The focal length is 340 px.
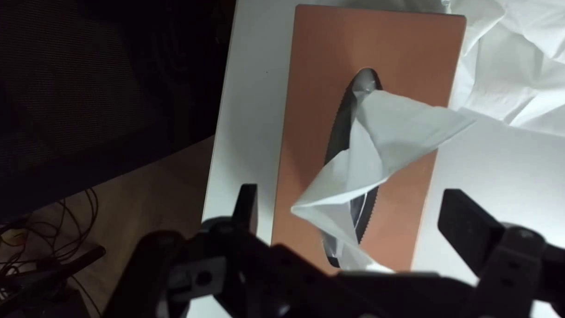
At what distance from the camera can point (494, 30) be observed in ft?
1.03

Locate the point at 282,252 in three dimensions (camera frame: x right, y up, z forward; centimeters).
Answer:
(0.0, -2.6, 9.5)

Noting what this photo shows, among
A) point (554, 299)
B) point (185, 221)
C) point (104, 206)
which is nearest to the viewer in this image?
point (554, 299)

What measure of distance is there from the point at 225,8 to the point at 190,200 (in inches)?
35.09

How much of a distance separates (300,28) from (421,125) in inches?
4.77

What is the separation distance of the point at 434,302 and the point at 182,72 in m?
0.50

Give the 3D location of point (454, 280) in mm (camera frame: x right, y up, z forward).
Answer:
(48, -34, 95)

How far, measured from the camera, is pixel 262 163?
15.97 inches

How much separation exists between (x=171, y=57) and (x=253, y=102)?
19.1cm

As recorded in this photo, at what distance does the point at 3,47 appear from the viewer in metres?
0.35

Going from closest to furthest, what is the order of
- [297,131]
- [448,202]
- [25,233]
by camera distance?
1. [448,202]
2. [297,131]
3. [25,233]

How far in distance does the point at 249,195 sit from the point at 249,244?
0.04 m

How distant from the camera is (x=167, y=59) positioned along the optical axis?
19.71 inches

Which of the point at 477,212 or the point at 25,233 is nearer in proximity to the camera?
the point at 477,212

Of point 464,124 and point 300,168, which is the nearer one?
point 464,124

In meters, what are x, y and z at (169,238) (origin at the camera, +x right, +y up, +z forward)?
(-0.035, -0.025, 0.107)

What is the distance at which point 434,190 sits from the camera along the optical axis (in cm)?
36.3

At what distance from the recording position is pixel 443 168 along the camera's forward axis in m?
0.36

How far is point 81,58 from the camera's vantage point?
41.3 cm

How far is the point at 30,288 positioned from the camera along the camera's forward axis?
119.2cm

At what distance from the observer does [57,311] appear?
1.52 meters

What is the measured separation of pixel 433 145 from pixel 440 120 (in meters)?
0.02

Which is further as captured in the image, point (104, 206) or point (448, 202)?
point (104, 206)
